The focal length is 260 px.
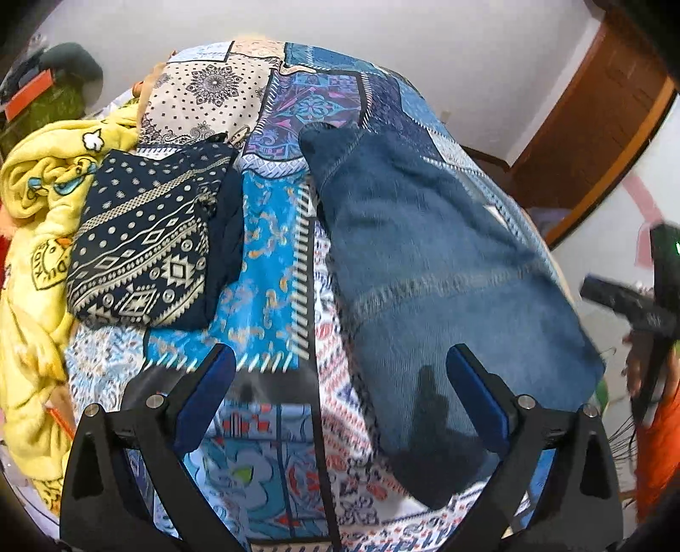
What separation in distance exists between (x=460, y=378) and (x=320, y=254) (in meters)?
0.175

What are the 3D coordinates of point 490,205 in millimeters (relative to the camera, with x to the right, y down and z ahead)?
(273, -125, 410)

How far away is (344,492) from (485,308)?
0.167 metres

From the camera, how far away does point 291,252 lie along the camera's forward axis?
0.782ft

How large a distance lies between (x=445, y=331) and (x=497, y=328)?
0.160 ft

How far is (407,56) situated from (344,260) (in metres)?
1.514

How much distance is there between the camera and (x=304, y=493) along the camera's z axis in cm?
13.2

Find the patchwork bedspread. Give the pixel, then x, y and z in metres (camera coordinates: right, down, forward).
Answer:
[272,263], at (-0.062, -0.009, 0.231)

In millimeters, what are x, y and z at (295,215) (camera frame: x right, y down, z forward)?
(-45, -59, 255)

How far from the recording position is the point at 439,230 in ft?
0.656

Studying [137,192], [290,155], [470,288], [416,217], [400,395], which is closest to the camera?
[400,395]

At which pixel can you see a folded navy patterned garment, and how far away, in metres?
(140, 246), 0.212 metres

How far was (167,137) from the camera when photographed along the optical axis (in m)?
0.321

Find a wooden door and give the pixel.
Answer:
[595, 128]

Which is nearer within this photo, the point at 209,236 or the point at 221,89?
the point at 209,236

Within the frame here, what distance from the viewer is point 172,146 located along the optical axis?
1.076ft

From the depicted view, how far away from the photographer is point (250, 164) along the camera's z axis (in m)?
0.319

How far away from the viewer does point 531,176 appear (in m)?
1.599

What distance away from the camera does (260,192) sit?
11.69 inches

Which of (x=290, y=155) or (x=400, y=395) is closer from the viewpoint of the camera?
(x=400, y=395)
